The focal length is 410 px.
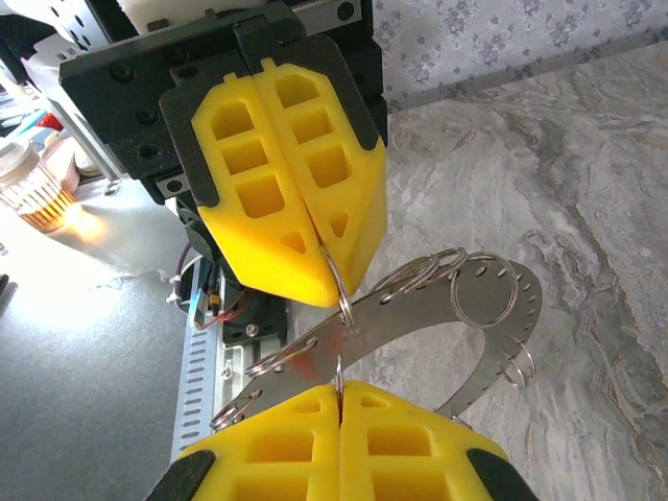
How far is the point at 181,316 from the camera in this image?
1.576 ft

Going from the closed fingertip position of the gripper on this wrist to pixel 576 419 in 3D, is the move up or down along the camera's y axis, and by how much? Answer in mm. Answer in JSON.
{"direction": "down", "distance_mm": 100}

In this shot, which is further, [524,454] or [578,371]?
[578,371]

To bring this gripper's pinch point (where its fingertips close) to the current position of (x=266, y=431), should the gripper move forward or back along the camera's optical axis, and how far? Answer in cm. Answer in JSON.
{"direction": "back", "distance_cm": 2.2}

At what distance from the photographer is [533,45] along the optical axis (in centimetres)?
66.5

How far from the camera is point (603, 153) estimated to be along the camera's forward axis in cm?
50.3

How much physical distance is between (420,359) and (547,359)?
0.112 metres

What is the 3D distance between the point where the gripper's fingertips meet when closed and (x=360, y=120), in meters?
0.072

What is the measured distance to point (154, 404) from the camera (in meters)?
0.415

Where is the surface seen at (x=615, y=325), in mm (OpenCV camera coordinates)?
(254, 67, 367)

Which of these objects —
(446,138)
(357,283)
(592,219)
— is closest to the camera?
(357,283)

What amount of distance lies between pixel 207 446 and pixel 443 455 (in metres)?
0.038

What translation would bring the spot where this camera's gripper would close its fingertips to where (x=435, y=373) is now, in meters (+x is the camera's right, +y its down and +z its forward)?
(0.091, 0.077, 0.280)

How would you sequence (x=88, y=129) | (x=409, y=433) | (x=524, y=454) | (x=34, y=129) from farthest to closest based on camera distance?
1. (x=34, y=129)
2. (x=88, y=129)
3. (x=524, y=454)
4. (x=409, y=433)

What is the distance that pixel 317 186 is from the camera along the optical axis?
110 millimetres

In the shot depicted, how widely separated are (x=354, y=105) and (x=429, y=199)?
0.423m

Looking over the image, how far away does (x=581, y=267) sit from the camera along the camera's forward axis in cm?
41.0

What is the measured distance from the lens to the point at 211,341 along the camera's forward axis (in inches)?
17.67

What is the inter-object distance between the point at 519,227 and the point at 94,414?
500 millimetres

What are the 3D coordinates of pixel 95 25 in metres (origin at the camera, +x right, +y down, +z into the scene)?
(-0.123, -0.116, 0.207)

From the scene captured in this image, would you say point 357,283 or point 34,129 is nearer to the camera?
point 357,283

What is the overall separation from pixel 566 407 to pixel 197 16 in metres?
0.371

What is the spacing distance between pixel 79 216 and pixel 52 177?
0.071 m

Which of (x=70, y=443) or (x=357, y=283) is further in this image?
(x=70, y=443)

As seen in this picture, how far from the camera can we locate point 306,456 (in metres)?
0.073

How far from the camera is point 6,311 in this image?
1.792 ft

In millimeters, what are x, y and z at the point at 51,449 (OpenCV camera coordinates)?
(-285, 199, 405)
